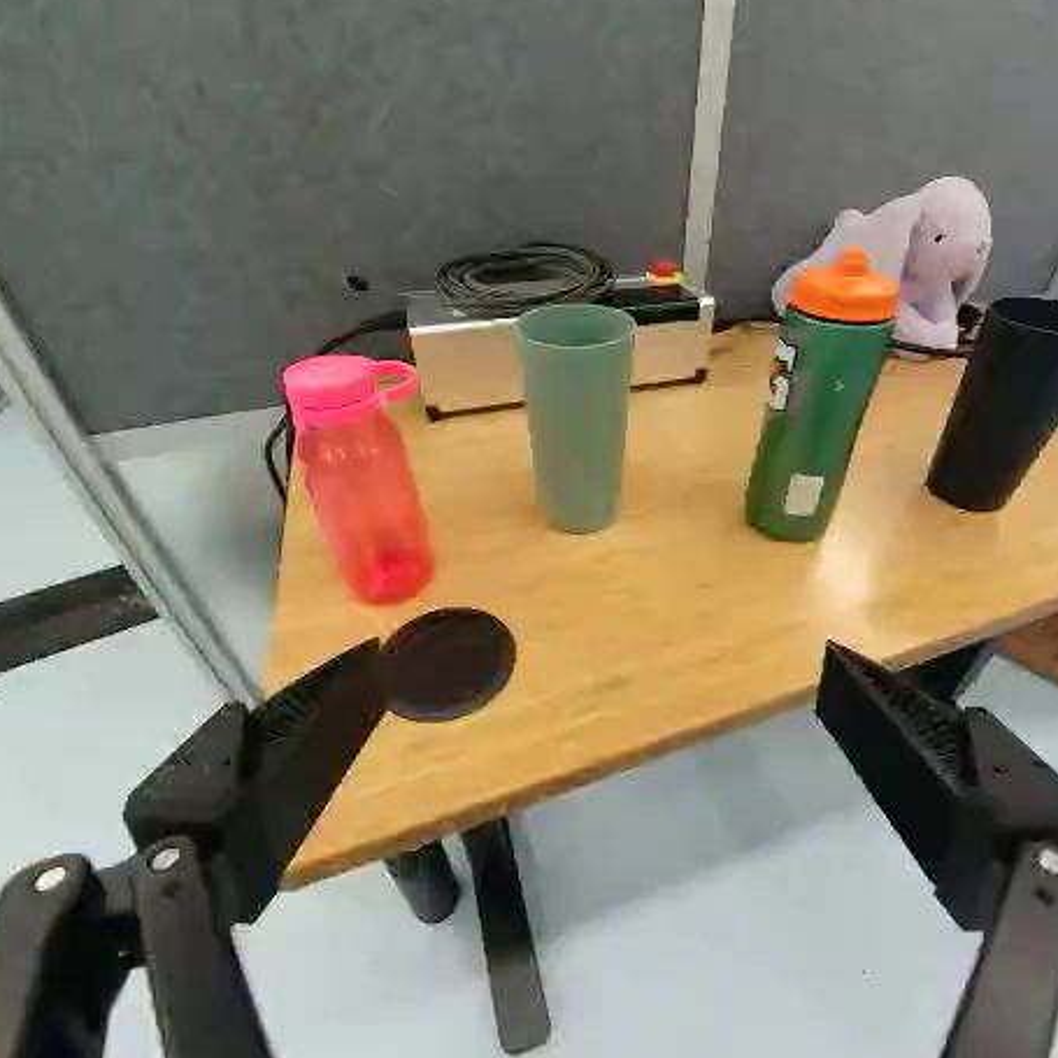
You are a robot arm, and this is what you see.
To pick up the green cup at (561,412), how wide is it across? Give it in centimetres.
Best guess: 7.4 centimetres.

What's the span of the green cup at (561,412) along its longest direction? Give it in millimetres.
It comes to about 184 millimetres.

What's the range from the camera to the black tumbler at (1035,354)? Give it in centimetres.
Roughly 41.8 centimetres.

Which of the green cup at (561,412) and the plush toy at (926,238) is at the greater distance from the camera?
That's the plush toy.

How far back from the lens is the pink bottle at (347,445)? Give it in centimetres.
Close to 34.1 centimetres.

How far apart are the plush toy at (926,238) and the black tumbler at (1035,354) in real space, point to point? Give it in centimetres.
Around 37.3 centimetres, point to point.

